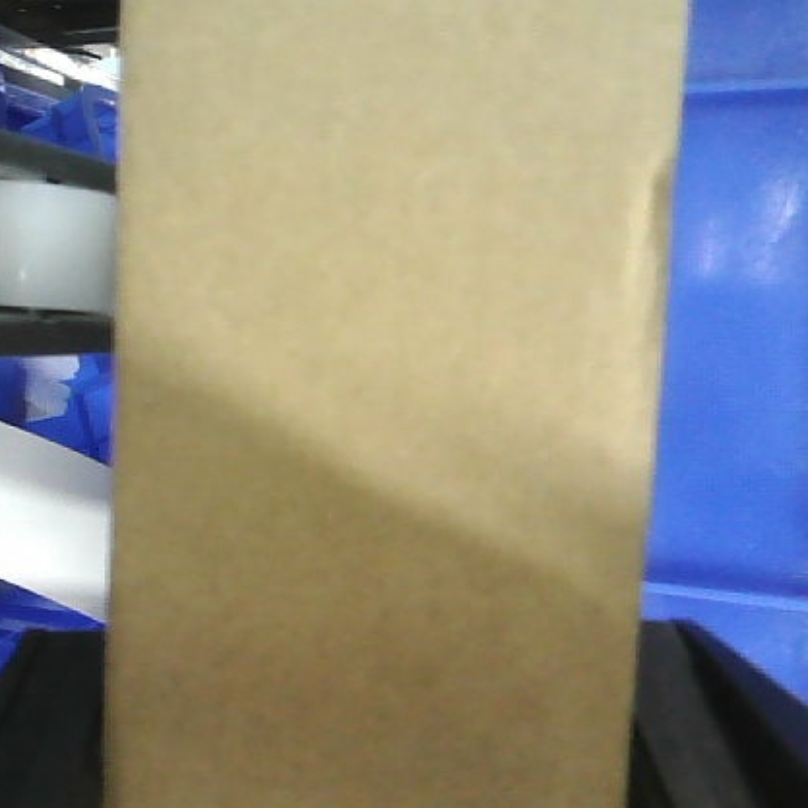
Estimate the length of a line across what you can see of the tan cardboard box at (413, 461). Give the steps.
Real size ≈ 4.6 cm
Endpoints: (119, 454), (652, 467)
Apparent size = √((652 - 119)² + (467 - 454)²) = 533 px
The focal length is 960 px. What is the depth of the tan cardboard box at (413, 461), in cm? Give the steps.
Depth = focal length × real size / apparent size = 960 × 4.6 / 533 = 8.3 cm
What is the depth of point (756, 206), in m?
0.270
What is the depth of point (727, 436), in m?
0.280
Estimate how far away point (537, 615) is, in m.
0.082
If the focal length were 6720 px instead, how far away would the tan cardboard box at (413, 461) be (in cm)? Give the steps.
Depth = focal length × real size / apparent size = 6720 × 4.6 / 533 = 58.0 cm
